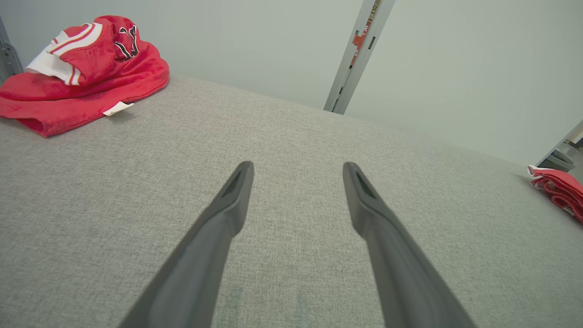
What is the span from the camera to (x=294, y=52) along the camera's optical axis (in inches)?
25.44

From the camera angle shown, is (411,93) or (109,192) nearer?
(109,192)

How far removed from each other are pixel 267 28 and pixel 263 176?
0.527 m

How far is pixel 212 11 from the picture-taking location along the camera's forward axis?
580 millimetres

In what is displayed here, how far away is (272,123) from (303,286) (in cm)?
22.6

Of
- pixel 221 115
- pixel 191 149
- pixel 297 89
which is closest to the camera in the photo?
pixel 191 149

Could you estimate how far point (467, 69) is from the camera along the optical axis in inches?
26.98

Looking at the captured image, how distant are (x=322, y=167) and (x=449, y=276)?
167mm

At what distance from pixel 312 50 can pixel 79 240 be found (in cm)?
65.2

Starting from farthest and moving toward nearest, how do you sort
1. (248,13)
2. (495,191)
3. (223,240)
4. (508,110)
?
(508,110) > (248,13) > (495,191) > (223,240)

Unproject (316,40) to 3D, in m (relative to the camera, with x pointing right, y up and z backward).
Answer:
(0.069, 0.330, -0.628)

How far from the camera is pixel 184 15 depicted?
1.914 ft

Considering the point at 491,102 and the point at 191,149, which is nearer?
the point at 191,149

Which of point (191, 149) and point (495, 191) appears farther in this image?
point (495, 191)

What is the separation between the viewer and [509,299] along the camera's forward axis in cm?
20.2

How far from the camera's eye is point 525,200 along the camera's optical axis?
36.0cm

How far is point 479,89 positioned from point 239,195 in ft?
3.107

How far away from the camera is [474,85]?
71.6 centimetres

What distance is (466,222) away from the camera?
268 millimetres

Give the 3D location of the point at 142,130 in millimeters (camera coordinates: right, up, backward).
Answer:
(-174, 29, -251)

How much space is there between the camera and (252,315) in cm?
14.6

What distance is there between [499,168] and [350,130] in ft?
1.142

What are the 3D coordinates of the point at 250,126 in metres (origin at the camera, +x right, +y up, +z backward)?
(-0.059, 0.041, -0.309)
